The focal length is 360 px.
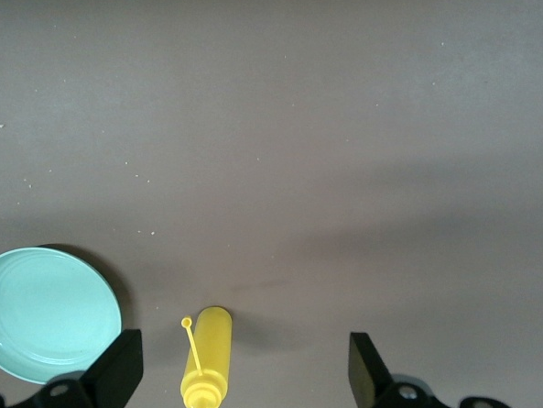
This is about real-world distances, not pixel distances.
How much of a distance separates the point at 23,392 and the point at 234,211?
41.8 cm

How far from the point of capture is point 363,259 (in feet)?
1.56

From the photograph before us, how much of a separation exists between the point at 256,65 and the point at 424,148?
232 millimetres

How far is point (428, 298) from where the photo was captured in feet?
1.60

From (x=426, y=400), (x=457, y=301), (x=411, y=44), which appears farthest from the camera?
(x=457, y=301)

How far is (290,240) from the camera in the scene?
46.8 cm

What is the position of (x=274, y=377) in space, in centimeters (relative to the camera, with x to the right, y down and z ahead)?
(0.4, 25.3, 51.1)

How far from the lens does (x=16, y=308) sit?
47.8cm

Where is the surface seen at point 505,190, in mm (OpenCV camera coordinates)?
(307, -18, 459)

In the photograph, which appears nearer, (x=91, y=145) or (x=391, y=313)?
(x=91, y=145)

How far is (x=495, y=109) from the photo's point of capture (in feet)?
1.44

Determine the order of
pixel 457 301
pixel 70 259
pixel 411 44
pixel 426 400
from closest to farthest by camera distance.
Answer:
pixel 426 400, pixel 411 44, pixel 70 259, pixel 457 301

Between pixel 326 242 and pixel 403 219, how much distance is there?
10.5 cm

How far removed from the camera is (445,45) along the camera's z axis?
1.389ft

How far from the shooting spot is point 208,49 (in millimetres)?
421

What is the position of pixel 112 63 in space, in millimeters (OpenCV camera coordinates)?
(-190, -167, 423)

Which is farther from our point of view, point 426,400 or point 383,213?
point 383,213

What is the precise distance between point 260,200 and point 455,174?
25.3 centimetres

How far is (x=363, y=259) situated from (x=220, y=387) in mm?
239

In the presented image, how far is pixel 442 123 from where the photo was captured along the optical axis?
44.1 cm

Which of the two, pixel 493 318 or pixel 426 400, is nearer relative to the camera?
pixel 426 400

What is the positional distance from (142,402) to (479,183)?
1.857ft

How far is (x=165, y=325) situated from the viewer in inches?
19.39
